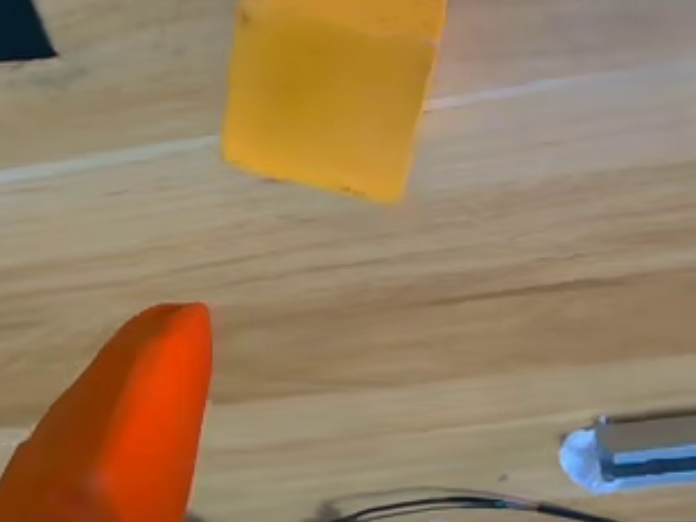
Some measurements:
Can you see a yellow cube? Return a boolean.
True
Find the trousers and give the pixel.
This photo doesn't show any trousers.
